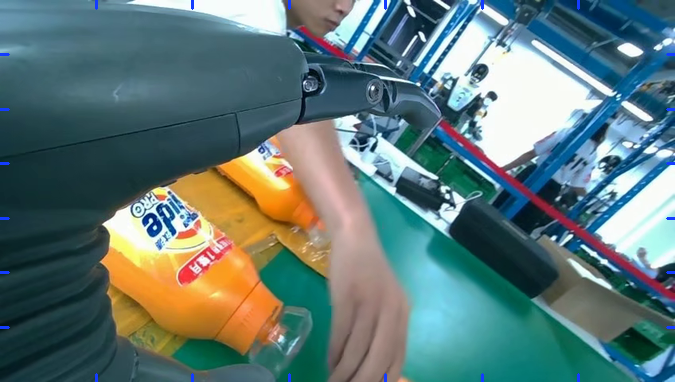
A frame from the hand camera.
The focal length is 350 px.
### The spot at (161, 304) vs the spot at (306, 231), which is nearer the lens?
Depth-wise, of the spot at (161, 304) and the spot at (306, 231), the nearer is the spot at (161, 304).

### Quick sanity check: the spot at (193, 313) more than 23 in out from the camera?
no

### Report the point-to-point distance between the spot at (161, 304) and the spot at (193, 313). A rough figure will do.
The Euclidean distance from the spot at (161, 304) to the spot at (193, 313) measures 1 in.

